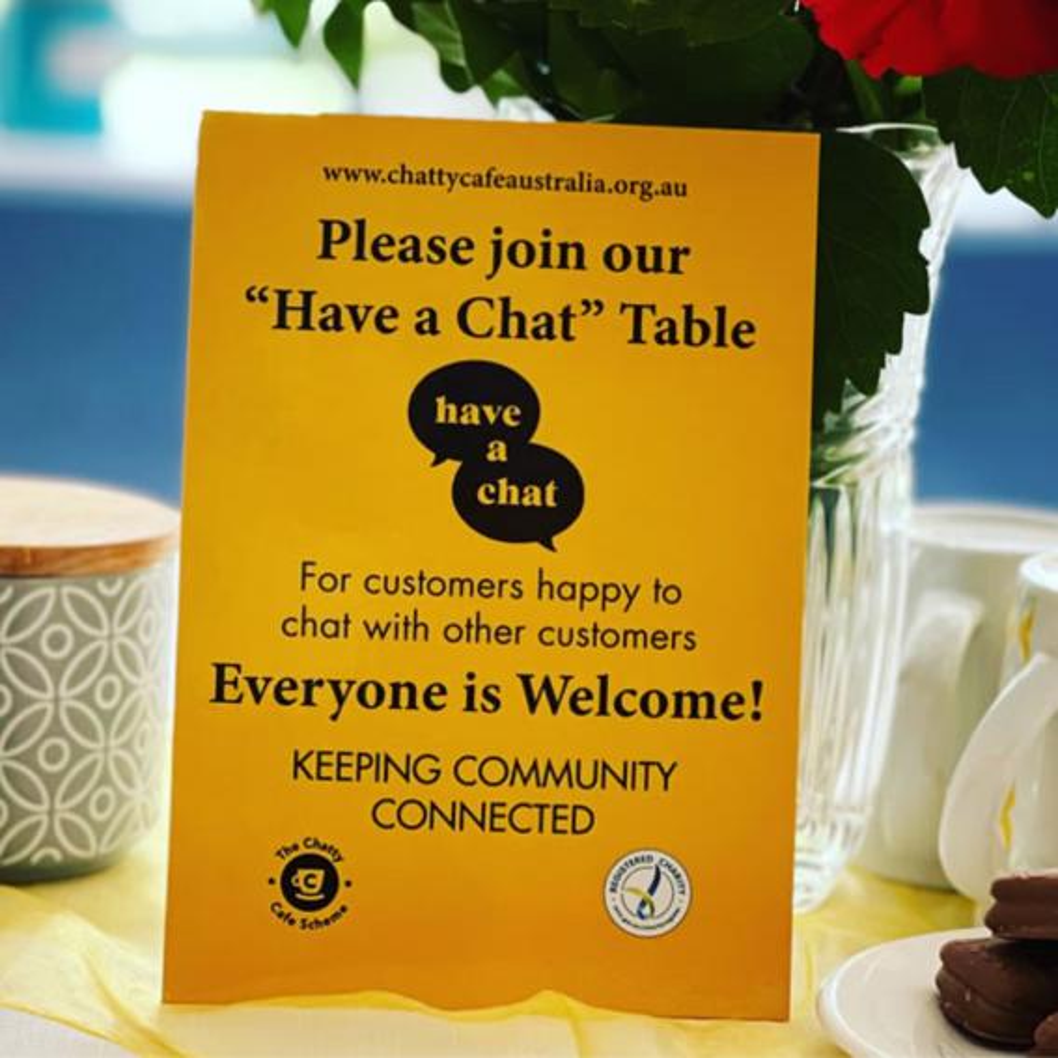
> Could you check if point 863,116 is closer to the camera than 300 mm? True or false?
False
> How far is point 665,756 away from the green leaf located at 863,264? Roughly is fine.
138 mm
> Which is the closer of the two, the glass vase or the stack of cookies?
The nearer one is the stack of cookies.
